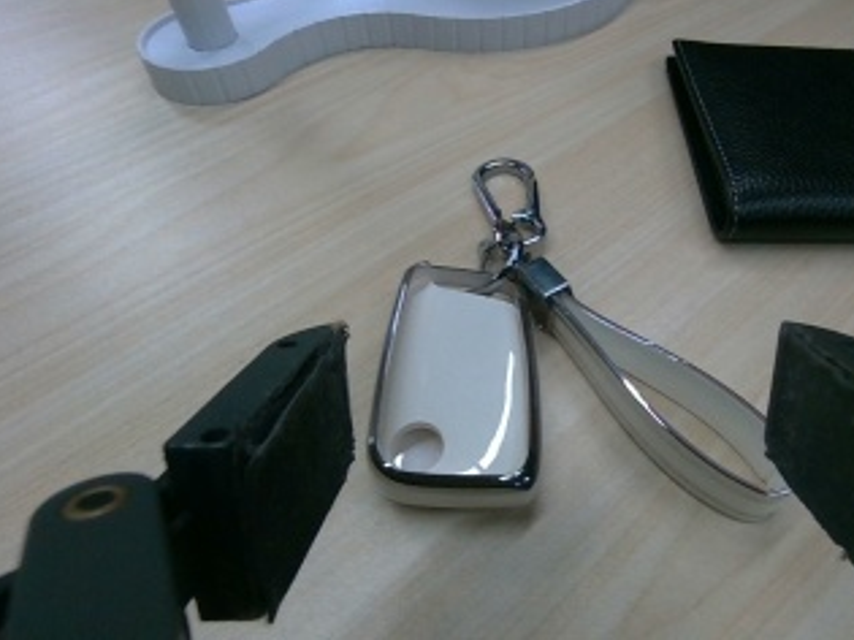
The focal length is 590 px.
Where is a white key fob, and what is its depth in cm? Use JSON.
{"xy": [454, 435], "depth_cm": 14.0}
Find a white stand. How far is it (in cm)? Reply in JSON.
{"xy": [226, 47], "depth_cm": 24.0}
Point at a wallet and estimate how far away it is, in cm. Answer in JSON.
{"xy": [836, 161], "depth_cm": 19.6}
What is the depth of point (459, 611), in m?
0.13
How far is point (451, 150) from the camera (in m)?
0.22
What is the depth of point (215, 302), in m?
0.18
